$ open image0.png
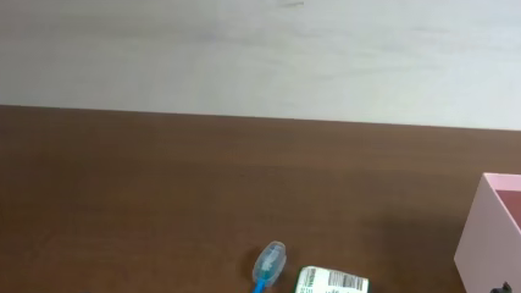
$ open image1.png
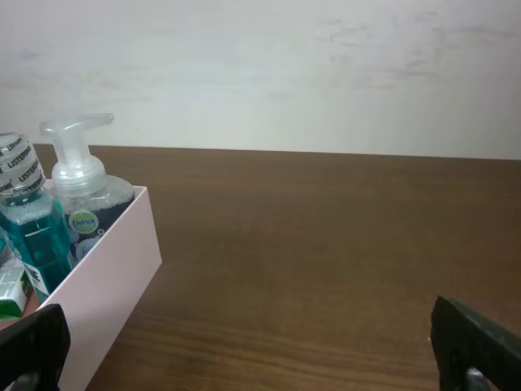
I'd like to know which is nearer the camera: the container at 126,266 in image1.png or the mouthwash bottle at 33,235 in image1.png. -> the mouthwash bottle
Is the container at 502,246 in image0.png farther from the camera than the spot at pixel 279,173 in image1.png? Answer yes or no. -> no
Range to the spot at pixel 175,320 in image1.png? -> 0.304 m
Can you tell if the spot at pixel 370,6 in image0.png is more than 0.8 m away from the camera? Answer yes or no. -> no
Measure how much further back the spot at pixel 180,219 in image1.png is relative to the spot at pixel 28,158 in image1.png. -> 0.230 m
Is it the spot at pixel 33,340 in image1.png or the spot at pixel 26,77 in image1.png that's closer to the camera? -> the spot at pixel 33,340 in image1.png
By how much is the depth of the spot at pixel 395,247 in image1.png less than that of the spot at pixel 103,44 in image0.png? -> 0.229 m
